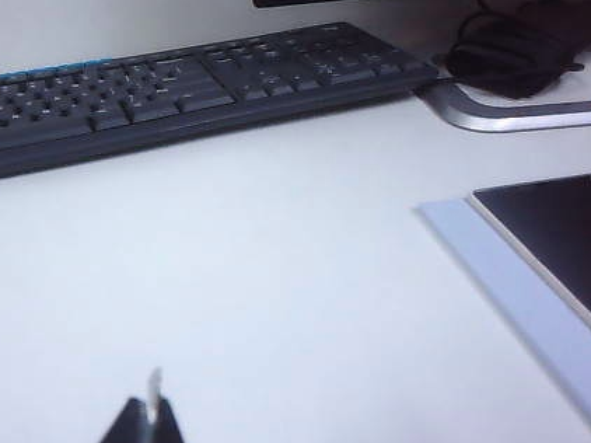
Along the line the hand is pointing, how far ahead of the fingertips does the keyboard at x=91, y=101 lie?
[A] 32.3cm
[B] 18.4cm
[A]
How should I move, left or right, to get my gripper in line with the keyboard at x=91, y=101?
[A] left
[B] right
[A]
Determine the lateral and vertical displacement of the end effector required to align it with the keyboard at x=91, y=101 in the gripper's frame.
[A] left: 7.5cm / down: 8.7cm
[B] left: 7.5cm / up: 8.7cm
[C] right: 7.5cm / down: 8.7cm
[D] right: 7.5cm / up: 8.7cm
[A]
